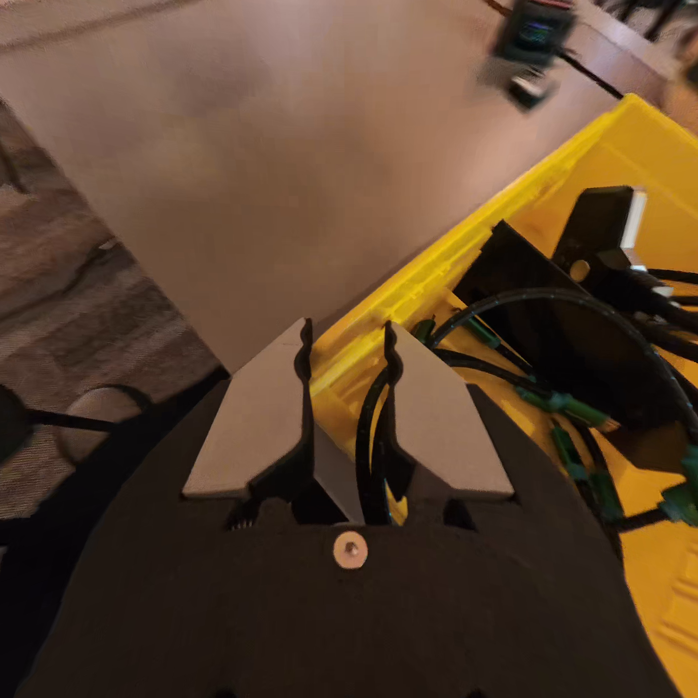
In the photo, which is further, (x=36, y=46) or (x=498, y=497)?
(x=36, y=46)

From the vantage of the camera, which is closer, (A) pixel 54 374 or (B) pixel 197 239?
(B) pixel 197 239

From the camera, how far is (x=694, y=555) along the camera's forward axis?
163 mm

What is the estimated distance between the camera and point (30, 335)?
0.909 metres

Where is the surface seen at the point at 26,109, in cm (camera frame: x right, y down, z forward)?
(-28.0, -20.8, 25.4)

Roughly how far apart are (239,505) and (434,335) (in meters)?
0.131

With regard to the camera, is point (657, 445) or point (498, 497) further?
point (657, 445)

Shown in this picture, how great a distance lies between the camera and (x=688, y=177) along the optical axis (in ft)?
0.656

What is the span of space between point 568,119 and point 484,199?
0.190m

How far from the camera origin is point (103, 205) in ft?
0.772

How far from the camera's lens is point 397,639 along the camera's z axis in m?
0.041

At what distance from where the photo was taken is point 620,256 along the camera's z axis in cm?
17.2

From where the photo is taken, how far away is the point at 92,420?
0.790 m

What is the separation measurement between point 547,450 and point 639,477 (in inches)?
2.41

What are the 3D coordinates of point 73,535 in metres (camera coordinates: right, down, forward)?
(-0.261, 0.177, 0.277)

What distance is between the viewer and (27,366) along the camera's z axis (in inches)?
34.63

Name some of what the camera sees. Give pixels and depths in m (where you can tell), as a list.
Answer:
- switch (604, 230): 0.181 m
- cable bin (445, 264)
- black hdmi cable (366, 434)

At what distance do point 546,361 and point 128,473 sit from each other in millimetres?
398
